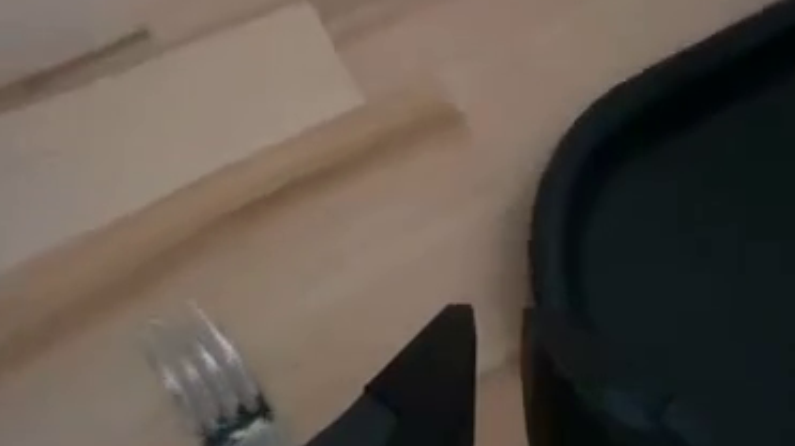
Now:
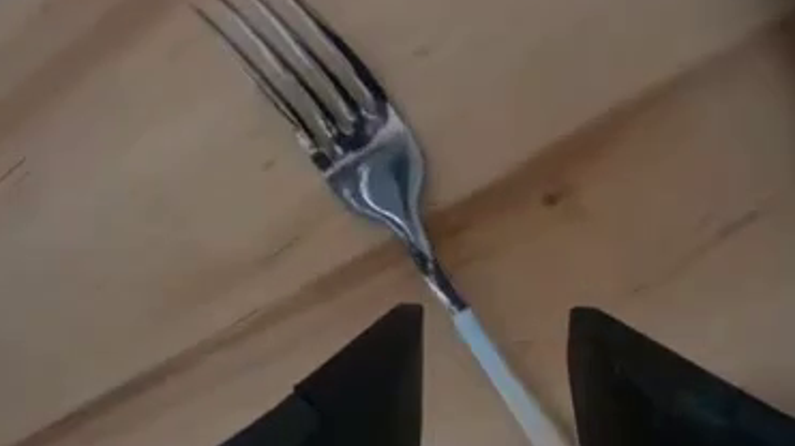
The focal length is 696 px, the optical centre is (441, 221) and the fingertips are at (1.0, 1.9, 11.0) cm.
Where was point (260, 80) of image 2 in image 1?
[172, 383]
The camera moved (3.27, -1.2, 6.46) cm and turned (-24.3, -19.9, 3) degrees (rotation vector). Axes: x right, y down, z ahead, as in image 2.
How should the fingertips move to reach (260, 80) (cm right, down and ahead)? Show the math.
In image 1: (172, 383)
Lens distortion: small
Without the rotation = (172, 383) rotated by (24.3, 19.9, -3) degrees = (431, 86)
Shift in x = 431 - 260 = 171 px
Pixels from centre = 431 - 441 = -10 px
Depth = (focal length × move right - pixels from centre × move ahead) / shift = (696 × 3.27 - (-10) × 6.46) / 171 = (2275.92 - (-64.6)) / 171 = 2340.52 / 171 = 13.7 cm
Right of the camera = (x - centre x) × depth / focal length = (260 - 441) × 13.7 / 696 = -3.6 cm
Down from the camera = (y - centre y) × depth / focal length = (80 - 221) × 13.7 / 696 = -2.8 cm
From the fingertips = (right, down, depth) - fingertips = (-3.6, -2.8, 13.7) - (1.0, 1.9, 11.0) = (-4.6, -4.7, 2.7) cm
If I closed now, would that point be between the fingertips? no
